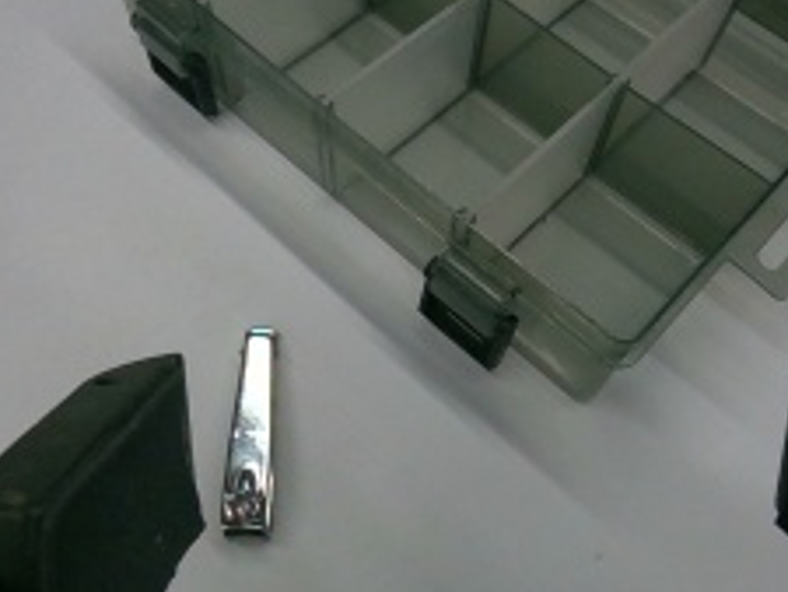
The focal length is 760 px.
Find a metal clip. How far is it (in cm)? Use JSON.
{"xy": [246, 499], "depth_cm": 18.3}
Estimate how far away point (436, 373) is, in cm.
20.7
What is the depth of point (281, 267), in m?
0.218
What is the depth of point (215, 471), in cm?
19.3
